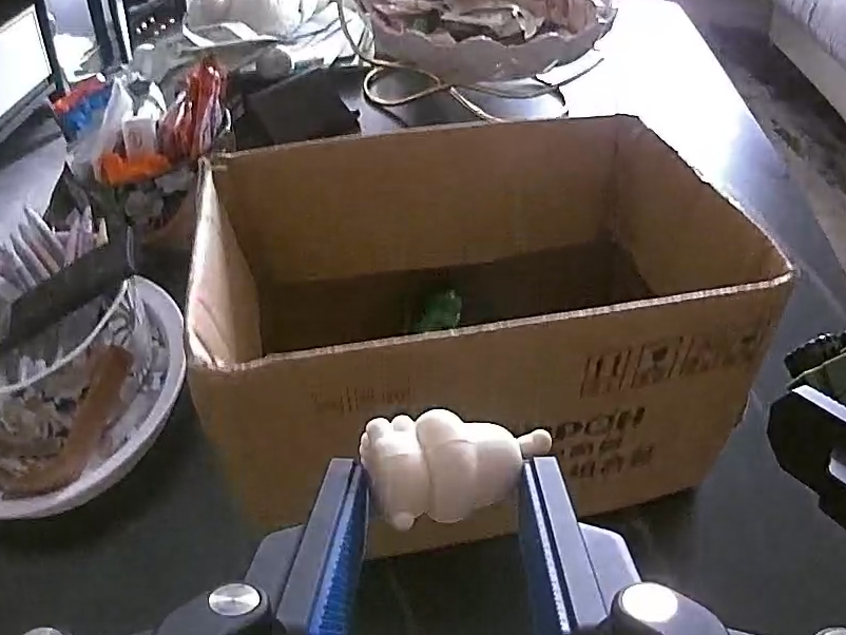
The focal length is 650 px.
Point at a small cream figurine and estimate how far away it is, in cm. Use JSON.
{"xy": [442, 461], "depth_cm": 11.4}
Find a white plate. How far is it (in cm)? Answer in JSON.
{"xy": [157, 378], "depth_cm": 38.3}
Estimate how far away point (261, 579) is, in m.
0.089
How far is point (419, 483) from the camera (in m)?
0.113
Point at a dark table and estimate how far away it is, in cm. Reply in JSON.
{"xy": [41, 590], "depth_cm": 28.7}
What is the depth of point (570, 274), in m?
0.365
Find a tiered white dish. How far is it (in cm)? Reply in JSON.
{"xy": [484, 21], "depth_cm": 56.5}
